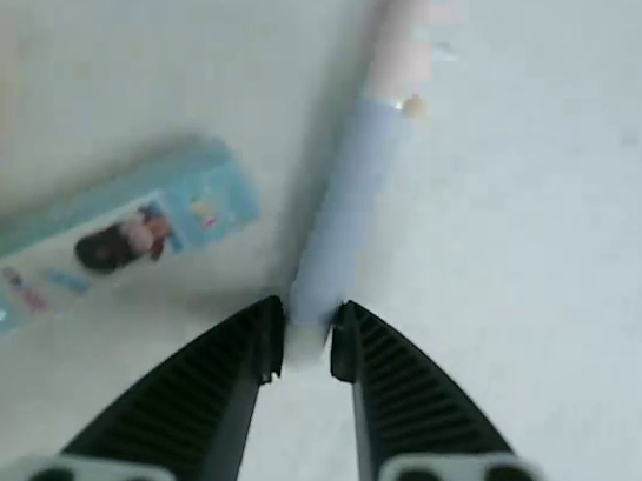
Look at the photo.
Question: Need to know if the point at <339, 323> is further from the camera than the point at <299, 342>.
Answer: No

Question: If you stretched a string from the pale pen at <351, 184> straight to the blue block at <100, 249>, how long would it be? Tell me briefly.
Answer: Best guess: 65 millimetres.

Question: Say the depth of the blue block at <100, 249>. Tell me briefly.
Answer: Looks like 125 millimetres.

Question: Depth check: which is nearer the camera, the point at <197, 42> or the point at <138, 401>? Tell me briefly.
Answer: The point at <138, 401>, it seems.

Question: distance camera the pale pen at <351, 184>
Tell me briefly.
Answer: Maybe 143 millimetres.

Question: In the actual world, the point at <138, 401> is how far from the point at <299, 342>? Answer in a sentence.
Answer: My estimate is 64 millimetres.

